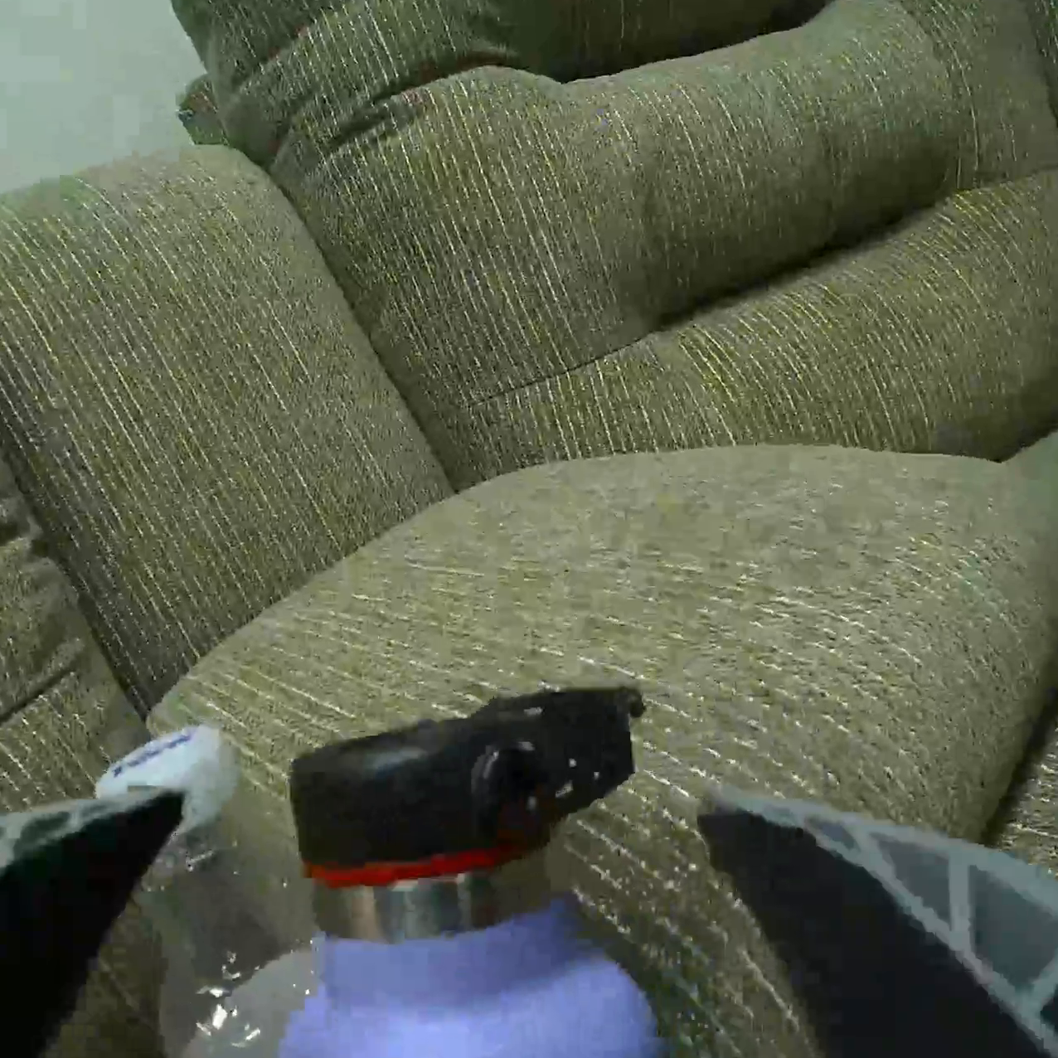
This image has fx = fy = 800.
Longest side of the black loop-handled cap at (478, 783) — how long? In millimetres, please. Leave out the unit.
66
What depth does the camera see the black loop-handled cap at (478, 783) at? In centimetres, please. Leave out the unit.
13
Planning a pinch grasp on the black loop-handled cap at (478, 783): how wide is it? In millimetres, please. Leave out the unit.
23
